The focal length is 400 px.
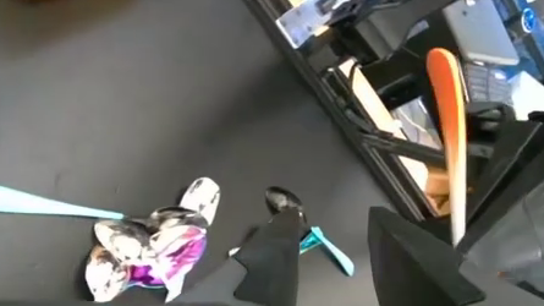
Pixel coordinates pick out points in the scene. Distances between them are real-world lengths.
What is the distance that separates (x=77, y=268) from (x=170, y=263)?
69 millimetres

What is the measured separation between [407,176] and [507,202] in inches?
22.31

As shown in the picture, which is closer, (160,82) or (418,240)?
(418,240)

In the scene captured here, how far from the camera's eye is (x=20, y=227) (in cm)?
29.1

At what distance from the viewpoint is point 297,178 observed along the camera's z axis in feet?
1.70

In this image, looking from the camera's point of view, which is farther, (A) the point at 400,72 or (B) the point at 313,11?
(A) the point at 400,72

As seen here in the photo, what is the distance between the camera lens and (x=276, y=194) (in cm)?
47.4

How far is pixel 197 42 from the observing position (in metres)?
0.47

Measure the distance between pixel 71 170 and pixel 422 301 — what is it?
32.1 centimetres

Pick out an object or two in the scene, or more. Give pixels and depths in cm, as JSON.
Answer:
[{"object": "orange spoon", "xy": [446, 100], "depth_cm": 14.9}]

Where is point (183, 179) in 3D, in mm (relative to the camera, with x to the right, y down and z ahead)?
(-86, 26, 398)

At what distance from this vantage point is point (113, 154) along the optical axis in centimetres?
35.7

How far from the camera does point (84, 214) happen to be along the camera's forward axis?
322mm

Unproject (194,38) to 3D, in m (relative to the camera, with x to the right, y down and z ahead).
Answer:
(-0.090, -0.135, 0.474)

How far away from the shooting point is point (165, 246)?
339 millimetres

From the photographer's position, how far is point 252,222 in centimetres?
43.9

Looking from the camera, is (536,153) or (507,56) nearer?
(536,153)

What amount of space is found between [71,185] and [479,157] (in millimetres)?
303
